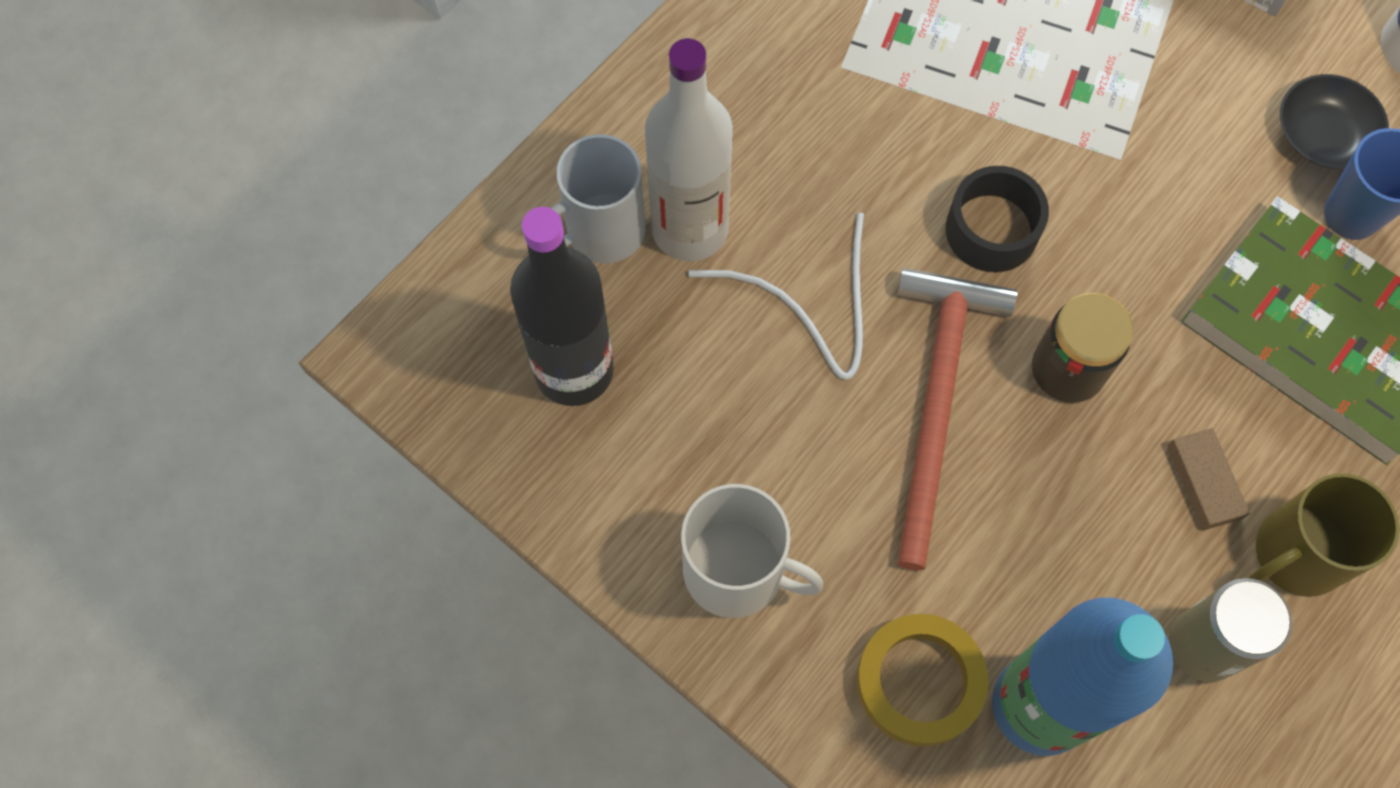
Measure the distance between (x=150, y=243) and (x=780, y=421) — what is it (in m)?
1.460

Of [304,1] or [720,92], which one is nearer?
[720,92]

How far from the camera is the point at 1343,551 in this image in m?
1.333

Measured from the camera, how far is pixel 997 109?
1.496 metres

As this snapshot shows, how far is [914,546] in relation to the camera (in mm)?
1313

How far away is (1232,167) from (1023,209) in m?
0.219

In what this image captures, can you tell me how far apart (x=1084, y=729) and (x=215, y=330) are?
5.540 ft

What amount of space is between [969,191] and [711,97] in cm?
32.2

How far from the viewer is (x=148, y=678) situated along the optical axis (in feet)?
7.156

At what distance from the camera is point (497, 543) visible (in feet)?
7.389

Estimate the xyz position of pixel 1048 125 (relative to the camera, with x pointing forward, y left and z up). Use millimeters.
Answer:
(1490, -352, 271)

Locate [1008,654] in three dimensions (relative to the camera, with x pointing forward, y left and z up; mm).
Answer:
(1305, -273, -230)

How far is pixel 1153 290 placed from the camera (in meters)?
1.427

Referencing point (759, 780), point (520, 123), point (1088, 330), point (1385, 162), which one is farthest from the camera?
point (520, 123)

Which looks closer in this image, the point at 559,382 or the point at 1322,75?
the point at 559,382

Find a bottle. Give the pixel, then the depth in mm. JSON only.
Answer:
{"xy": [1083, 677], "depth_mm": 1046}

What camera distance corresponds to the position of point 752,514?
4.285 feet

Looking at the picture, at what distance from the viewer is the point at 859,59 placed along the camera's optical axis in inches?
59.71
